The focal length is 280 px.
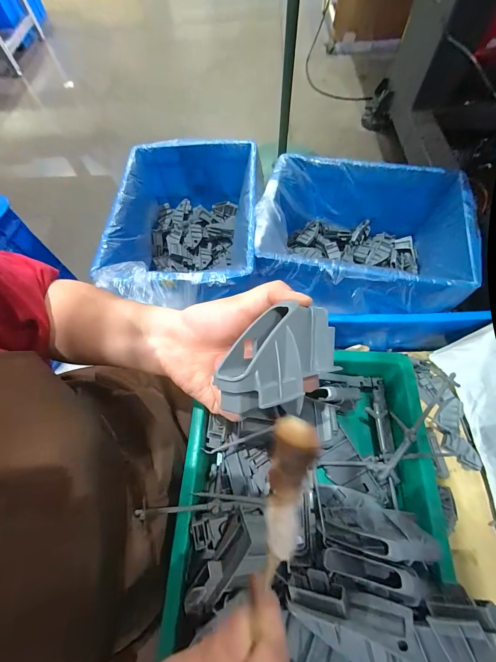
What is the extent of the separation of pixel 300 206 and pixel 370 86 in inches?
59.41

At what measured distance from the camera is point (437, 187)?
828 mm

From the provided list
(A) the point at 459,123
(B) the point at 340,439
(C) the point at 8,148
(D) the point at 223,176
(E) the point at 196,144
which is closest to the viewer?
(B) the point at 340,439

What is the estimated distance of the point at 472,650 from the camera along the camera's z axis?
209 mm

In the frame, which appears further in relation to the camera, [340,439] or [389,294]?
[389,294]

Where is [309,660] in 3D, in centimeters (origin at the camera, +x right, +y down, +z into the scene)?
(5.4, 29.1, 24.9)

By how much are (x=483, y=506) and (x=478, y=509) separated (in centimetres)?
1.7

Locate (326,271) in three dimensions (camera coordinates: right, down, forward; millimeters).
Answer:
(189, -145, 680)

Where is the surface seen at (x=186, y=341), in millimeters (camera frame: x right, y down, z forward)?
(-47, 8, 214)

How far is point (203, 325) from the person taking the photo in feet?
0.689

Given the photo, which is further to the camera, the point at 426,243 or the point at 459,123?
the point at 459,123

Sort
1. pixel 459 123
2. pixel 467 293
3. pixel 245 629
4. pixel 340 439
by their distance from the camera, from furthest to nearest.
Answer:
1. pixel 459 123
2. pixel 467 293
3. pixel 340 439
4. pixel 245 629

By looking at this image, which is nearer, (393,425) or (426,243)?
(393,425)

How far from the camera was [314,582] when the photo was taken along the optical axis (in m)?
0.258

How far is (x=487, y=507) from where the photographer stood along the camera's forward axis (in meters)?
0.720

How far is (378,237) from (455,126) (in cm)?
74.3

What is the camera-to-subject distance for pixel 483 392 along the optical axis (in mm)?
740

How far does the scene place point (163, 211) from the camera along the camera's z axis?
3.656ft

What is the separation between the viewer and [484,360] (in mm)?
725

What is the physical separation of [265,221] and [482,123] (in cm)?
118.5

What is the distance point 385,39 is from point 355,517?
227.0 centimetres

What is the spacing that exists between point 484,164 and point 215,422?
1594 mm

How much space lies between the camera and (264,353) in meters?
0.150
